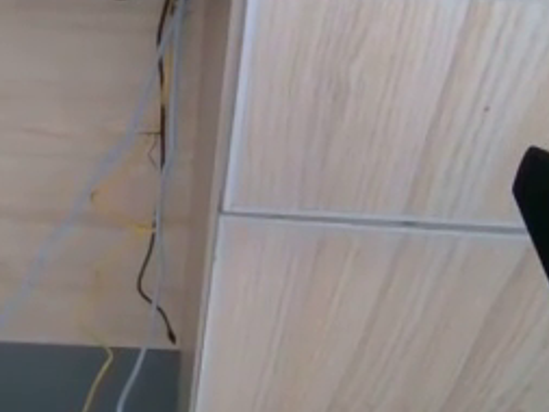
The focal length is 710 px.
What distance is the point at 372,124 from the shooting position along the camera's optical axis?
1.104ft

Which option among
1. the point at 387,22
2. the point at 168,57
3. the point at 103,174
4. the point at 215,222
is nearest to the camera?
the point at 387,22

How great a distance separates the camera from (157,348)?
3.988 feet

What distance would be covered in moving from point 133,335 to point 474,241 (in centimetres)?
89.3

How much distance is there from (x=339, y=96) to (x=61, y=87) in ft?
2.06

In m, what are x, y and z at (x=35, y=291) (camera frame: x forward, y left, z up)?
(1.116, 0.382, -0.137)

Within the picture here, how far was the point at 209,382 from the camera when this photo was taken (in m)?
0.47

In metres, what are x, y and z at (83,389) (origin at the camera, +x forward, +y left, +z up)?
(1.141, 0.310, -0.297)

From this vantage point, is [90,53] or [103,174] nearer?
[90,53]

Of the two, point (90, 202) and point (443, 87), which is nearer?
point (443, 87)

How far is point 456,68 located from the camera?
318mm

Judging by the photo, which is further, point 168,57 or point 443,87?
point 168,57

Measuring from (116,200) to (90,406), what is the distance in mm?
358

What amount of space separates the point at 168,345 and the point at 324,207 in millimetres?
900

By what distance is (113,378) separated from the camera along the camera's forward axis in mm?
1161

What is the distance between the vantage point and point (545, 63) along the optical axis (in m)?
0.32

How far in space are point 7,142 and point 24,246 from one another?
194 mm

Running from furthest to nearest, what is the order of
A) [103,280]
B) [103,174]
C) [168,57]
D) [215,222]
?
[103,280]
[103,174]
[168,57]
[215,222]

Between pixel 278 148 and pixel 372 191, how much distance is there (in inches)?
2.16

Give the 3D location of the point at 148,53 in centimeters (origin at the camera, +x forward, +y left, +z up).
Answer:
(84.6, 15.2, 18.2)

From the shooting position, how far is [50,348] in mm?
1185

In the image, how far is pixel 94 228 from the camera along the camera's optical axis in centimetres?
103.1

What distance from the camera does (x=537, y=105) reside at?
13.18 inches
